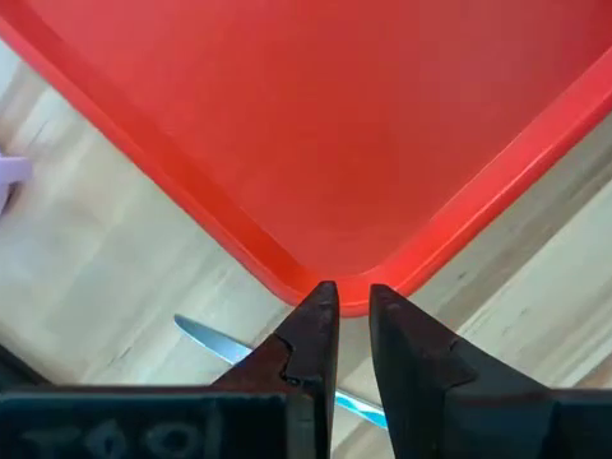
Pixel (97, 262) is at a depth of 29cm.
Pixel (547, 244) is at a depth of 26cm.
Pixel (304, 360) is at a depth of 7cm.
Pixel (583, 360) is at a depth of 27cm.
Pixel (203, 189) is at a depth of 27cm.
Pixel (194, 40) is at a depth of 26cm.
